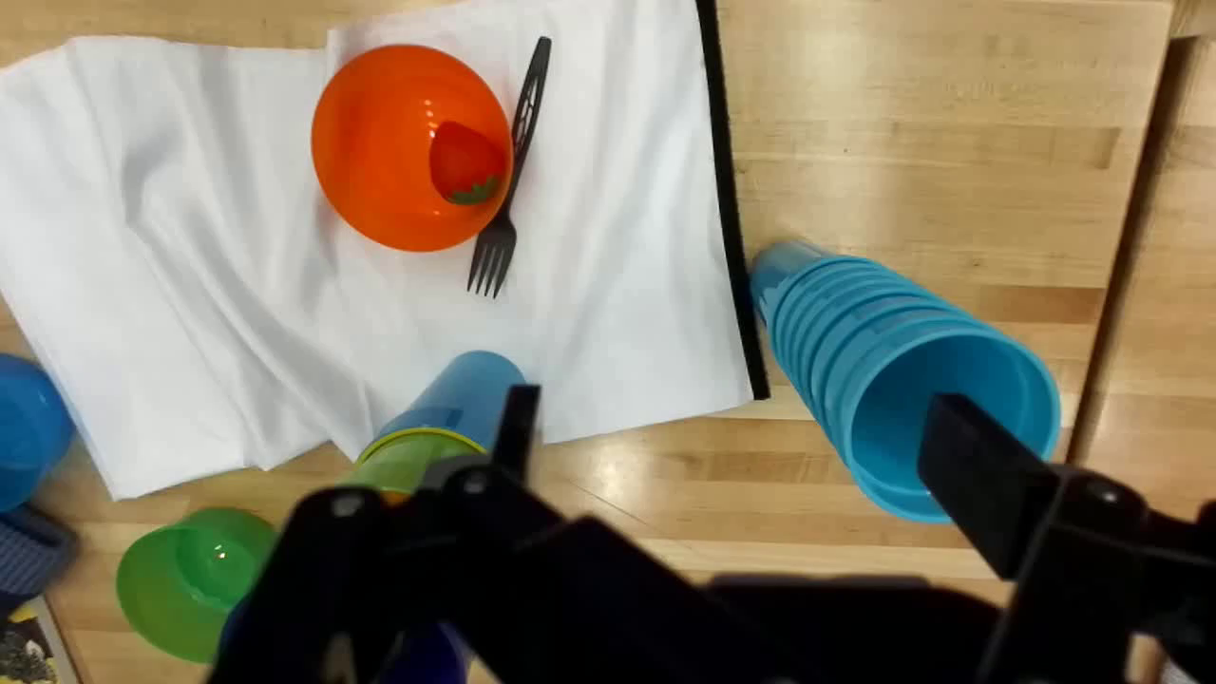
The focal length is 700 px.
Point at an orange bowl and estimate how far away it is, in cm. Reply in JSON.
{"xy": [380, 142], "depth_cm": 44.0}
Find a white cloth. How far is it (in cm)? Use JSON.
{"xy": [627, 191], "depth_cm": 45.4}
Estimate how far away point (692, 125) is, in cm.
44.1
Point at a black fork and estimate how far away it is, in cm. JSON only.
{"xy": [496, 241], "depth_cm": 46.5}
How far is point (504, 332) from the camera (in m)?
0.487
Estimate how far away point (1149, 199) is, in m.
0.457
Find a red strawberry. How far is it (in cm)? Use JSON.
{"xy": [461, 157], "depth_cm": 41.4}
